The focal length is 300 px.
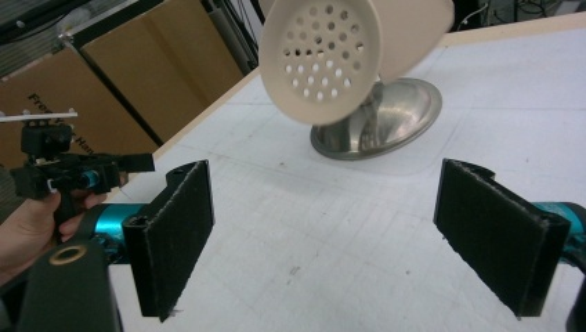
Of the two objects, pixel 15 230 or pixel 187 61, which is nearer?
pixel 15 230

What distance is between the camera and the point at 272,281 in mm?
232

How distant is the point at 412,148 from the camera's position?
0.27 meters

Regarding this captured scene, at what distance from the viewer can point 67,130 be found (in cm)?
35.0

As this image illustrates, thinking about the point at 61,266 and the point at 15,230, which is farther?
the point at 15,230

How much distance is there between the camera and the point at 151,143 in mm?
1922

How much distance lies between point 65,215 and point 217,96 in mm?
1873

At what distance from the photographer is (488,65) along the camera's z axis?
311 mm

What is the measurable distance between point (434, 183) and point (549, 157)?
75 millimetres

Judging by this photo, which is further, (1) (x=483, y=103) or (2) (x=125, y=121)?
(2) (x=125, y=121)

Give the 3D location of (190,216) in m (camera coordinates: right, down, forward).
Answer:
(-0.028, 0.014, 0.083)

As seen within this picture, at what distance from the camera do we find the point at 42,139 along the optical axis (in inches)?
12.66

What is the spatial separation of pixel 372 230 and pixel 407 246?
0.096 feet

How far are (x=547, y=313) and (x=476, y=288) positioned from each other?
0.03 metres

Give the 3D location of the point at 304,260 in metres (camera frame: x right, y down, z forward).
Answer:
(0.009, 0.074, 0.233)

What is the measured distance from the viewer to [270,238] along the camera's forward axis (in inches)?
10.54

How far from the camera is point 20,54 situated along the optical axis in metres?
1.97
